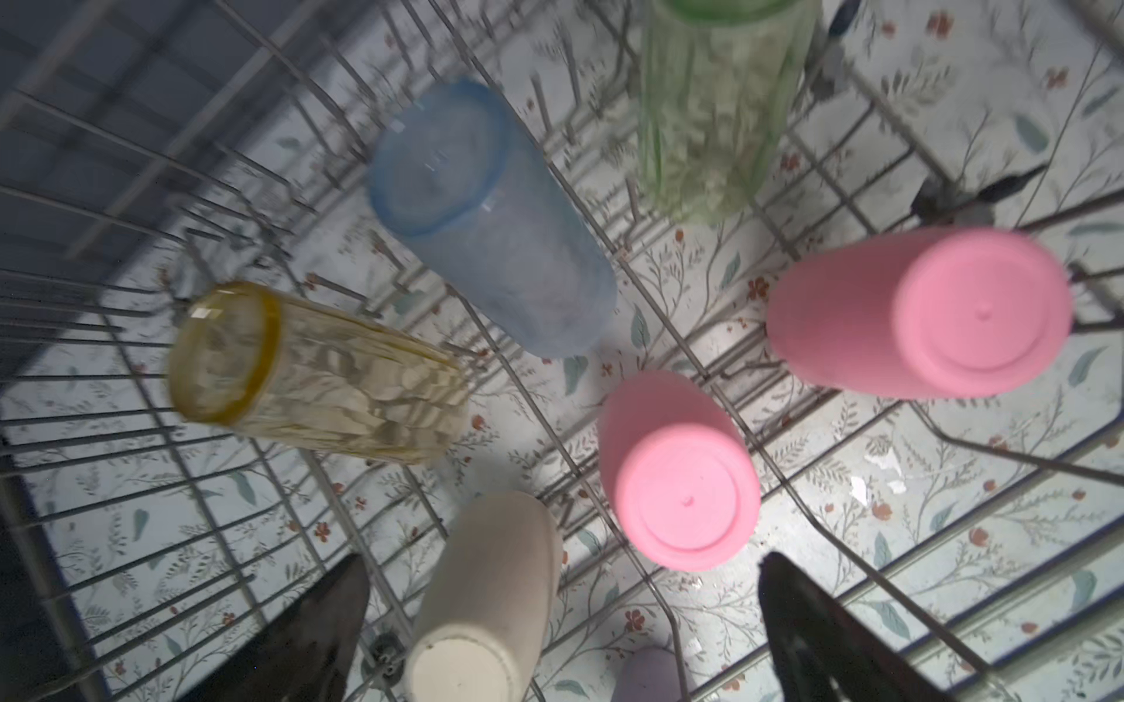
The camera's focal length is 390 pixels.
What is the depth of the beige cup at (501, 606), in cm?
19.7
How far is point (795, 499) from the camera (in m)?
0.28
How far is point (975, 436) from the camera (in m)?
0.26
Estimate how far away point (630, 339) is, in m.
0.31
